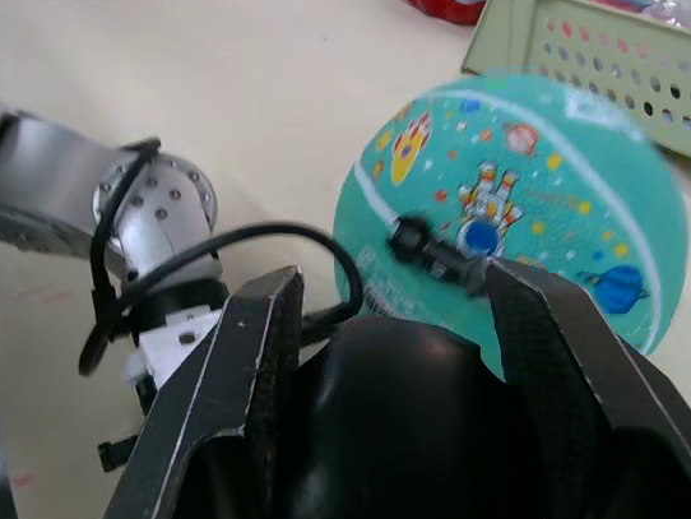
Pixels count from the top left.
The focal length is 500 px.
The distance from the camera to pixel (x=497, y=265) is 9.2 centimeters.
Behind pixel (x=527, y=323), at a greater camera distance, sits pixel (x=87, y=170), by 16.0 centimeters.
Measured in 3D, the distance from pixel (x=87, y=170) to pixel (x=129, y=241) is 4.5 centimeters.
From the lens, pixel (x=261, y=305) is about 7.6 centimeters away.
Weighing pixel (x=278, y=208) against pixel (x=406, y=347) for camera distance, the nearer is pixel (x=406, y=347).
